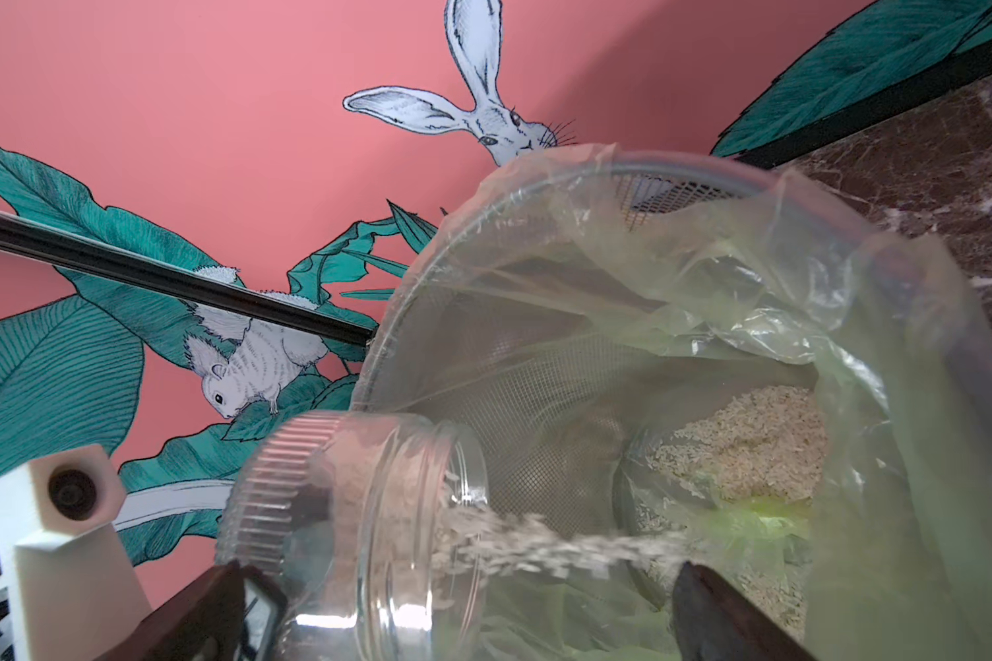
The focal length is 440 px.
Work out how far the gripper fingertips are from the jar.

4.4 centimeters.

